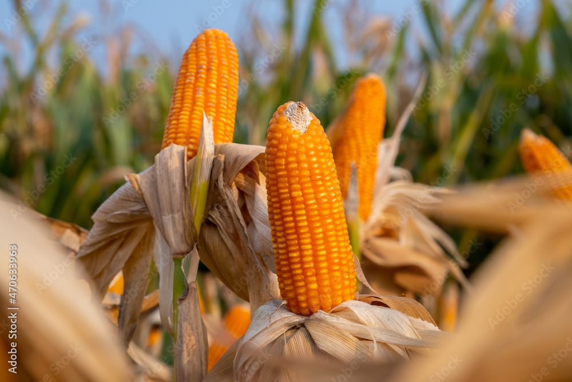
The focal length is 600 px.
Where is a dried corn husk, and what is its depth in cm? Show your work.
Position in the image: (174, 226)
Edges: (87, 269), (263, 192)
Apparent span = √((263 - 87)² + (269 - 192)²) = 192 px
Actual span ≈ 16.2 cm
Distance from the camera = focal length × actual span / apparent span = 600 × 16.2 / 192 = 50.6 cm
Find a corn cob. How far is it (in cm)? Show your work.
Position in the image: (307, 213)
Edges: (290, 102), (322, 310)
Apparent span = √((322 - 290)² + (310 - 102)²) = 210 px
Actual span ≈ 15.3 cm
Distance from the camera = focal length × actual span / apparent span = 600 × 15.3 / 210 = 43.7 cm
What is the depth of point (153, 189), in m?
0.502
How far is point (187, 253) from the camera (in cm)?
48.2
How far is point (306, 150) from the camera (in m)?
0.430
